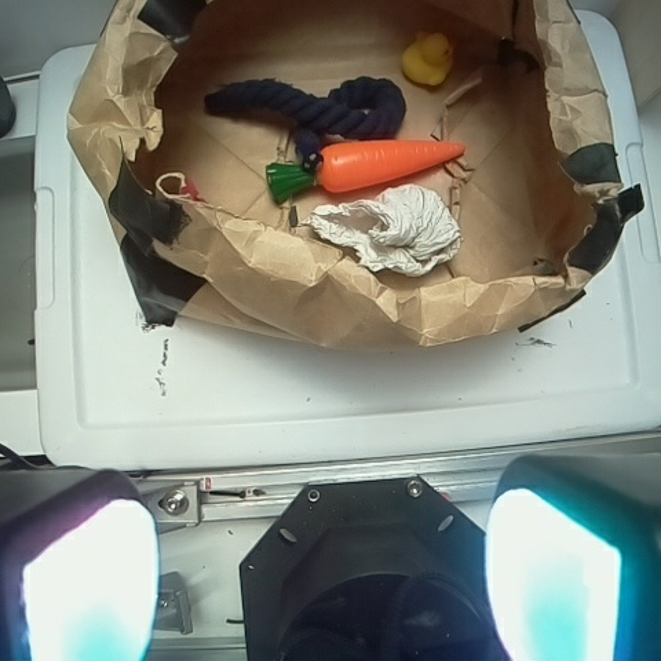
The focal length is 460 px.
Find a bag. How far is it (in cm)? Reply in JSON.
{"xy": [550, 200], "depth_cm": 28.1}
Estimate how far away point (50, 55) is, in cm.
30.6
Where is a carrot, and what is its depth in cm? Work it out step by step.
Position in the image: (365, 164)
Edges: (267, 182), (462, 143)
Size in the image = √((462 - 267)² + (182 - 143)²) = 199 px
Actual size ≈ 12.8 cm
Depth = focal length · actual size / size in the image = 460 · 12.8 / 199 = 29.6 cm
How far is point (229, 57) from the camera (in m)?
0.30
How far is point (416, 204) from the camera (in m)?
0.27
